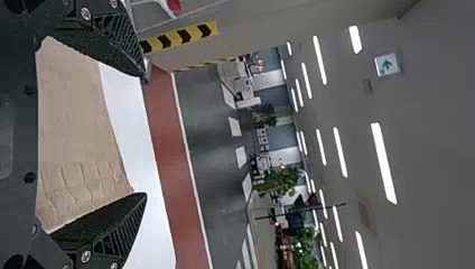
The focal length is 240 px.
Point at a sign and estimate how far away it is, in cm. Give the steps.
Location: (388, 65)
Edge pixels: (384, 54), (389, 74)
Apparent size = sqrt((389 - 384)^2 + (74 - 54)^2) = 21 px
Real size: about 23.1 cm
Distance from the camera = focal length * real size / apparent size = 240 * 23.1 / 21 = 264.0 cm
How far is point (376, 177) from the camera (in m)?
4.198
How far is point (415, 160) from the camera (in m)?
2.942
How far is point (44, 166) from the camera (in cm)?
29.1
